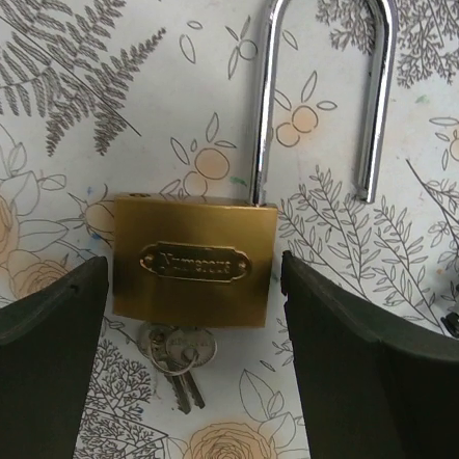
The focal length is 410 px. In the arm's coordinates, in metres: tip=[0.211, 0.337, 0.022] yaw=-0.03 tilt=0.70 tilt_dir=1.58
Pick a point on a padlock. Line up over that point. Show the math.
Padlock: pixel (193, 257)
Where the gripper would land: (193, 266)
Gap right in the image: about 0.000 m
Gap up in the image: about 0.005 m
Image right, in the arm's axes = (cos(yaw), sin(yaw)) = (cos(-0.03), sin(-0.03)) = (1.000, -0.030)
Image up, in the arm's axes = (-sin(yaw), cos(yaw)) = (0.030, 1.000)
Move = gap right * image right + gap up * image up = 0.000 * (1.000, -0.030) + 0.005 * (0.030, 1.000) = (0.000, 0.005) m
Target = tip + move = (0.211, 0.337) + (0.000, 0.005) = (0.211, 0.342) m
Length of the move = sqrt(0.000^2 + 0.005^2) = 0.005 m
Lined up before the move (within 0.02 m)? 0.005 < 0.02, so yes
